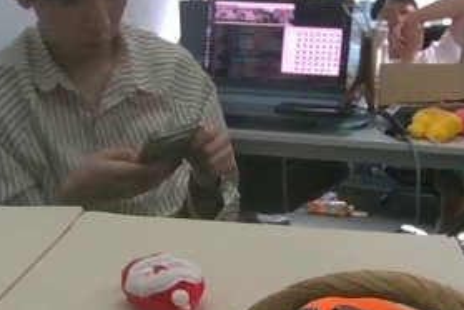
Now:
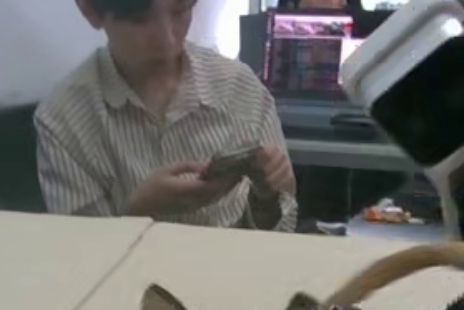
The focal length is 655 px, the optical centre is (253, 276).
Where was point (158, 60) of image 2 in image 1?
[92, 43]
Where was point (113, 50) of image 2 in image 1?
[44, 31]
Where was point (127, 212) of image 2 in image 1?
[59, 201]
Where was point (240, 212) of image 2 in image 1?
[180, 202]
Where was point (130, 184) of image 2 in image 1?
[62, 171]
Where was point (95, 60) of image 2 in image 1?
[24, 41]
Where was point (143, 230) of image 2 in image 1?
[73, 219]
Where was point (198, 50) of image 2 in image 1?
[135, 33]
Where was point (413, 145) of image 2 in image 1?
moved
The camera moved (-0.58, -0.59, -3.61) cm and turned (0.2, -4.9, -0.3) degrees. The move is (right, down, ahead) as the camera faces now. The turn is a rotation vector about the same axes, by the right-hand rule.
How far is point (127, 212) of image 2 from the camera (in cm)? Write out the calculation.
Same point in image 1: (59, 201)
Lens distortion: small
With the camera's turn undone = (59, 201) rotated by (-0.2, 4.9, 0.3) degrees = (119, 204)
Disparity in x = 119 - 127 = -8 px, too small to triangulate
Depth by eye ~ 99.2 cm
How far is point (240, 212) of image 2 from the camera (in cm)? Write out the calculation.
Same point in image 1: (180, 202)
Lens distortion: small
With the camera's turn undone = (180, 202) rotated by (-0.2, 4.9, 0.3) degrees = (237, 205)
Disparity in y = 205 - 212 = -7 px, too small to triangulate
Depth by eye ~ 102.8 cm
